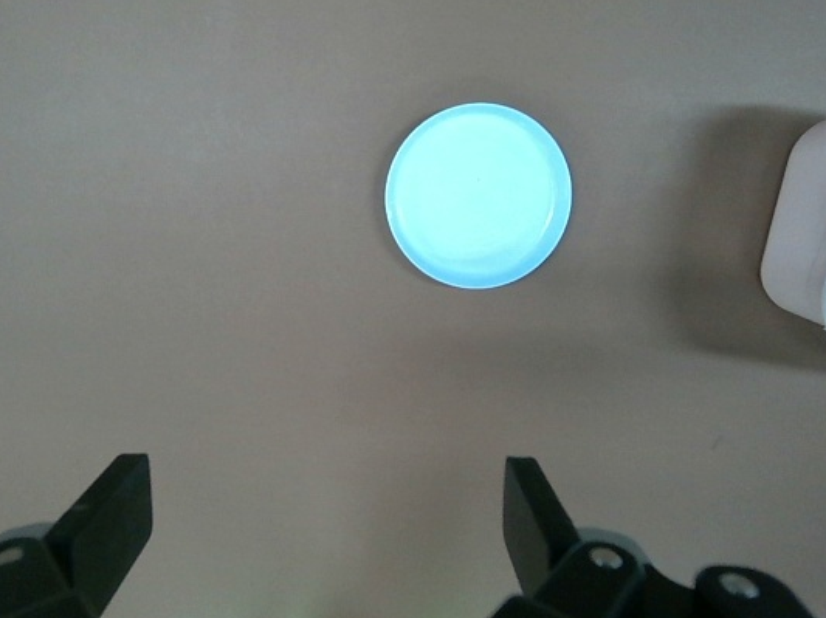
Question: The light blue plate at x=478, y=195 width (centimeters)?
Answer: Maybe 18.7 cm.

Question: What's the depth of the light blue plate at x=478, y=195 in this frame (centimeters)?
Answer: 61.7 cm from the camera.

